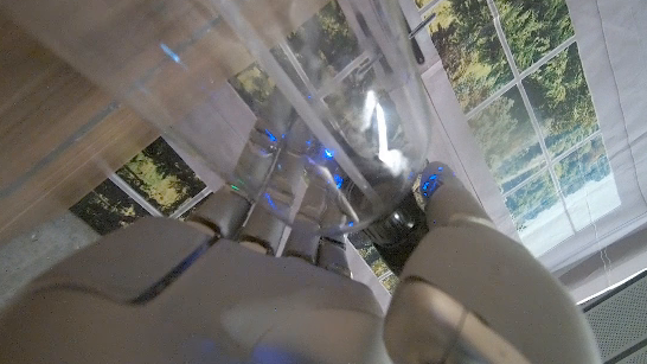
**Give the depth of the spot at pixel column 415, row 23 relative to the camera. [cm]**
The spot at pixel column 415, row 23 has a depth from the camera of 46.0 centimeters.

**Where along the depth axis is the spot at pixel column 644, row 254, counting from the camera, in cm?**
From the lens, the spot at pixel column 644, row 254 is about 59.5 centimeters away.

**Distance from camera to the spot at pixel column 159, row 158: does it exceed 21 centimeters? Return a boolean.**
true

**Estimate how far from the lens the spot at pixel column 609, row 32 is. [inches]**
Looking through the camera, the spot at pixel column 609, row 32 is about 18.7 inches away.

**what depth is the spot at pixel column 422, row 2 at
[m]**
In camera coordinates, the spot at pixel column 422, row 2 has a depth of 0.453 meters.

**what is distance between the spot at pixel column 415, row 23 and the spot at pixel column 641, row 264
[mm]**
A string stretched from the spot at pixel column 415, row 23 to the spot at pixel column 641, row 264 would measure 777 millimeters.

